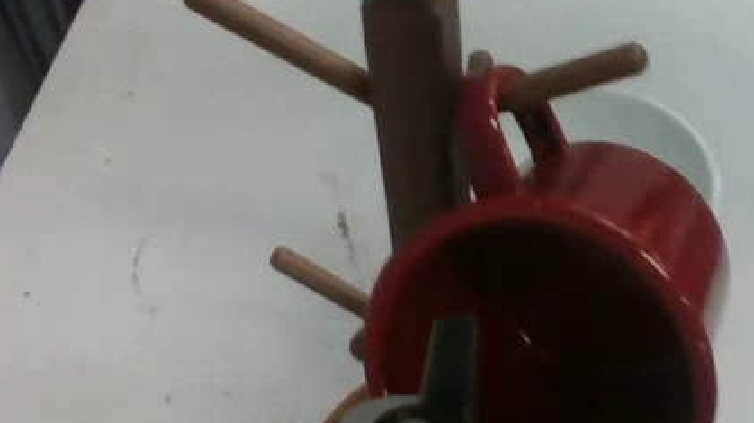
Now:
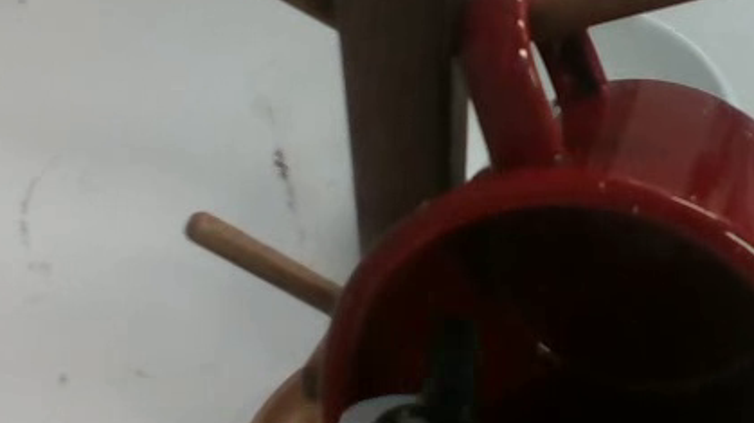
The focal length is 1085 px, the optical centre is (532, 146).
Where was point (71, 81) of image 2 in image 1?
[171, 160]
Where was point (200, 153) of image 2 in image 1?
[276, 217]
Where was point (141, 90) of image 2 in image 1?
[228, 166]
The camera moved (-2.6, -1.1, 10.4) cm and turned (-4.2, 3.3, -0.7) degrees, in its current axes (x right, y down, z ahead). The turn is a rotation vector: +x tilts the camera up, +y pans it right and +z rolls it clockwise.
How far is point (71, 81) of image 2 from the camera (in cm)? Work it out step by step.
Match in image 1: (171, 160)
Lens distortion: small
With the camera's turn undone = (171, 160) rotated by (4.2, -3.3, 0.7) degrees = (100, 75)
Parallax in x = 100 - 71 = 29 px
Pixels from centre = 100 - 532 = -432 px
Depth = (focal length × move right - pixels from centre × move ahead) / parallax = (1085 × (-2.6) - (-432) × 10.4) / 29 = (-2821 - (-4492.8)) / 29 = 1671.8 / 29 = 57.6 cm
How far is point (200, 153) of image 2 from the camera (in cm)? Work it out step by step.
Match in image 1: (276, 217)
Lens distortion: small
With the camera's turn undone = (276, 217) rotated by (4.2, -3.3, 0.7) degrees = (209, 134)
Parallax in y = 134 - 153 = -19 px
Pixels from centre = 134 - 146 = -12 px
Depth = (focal length × move down - pixels from centre × move ahead) / parallax = (1085 × (-1.1) - (-12) × 10.4) / (-19) = (-1193.5 - (-124.8)) / (-19) = -1068.7 / (-19) = 56.2 cm
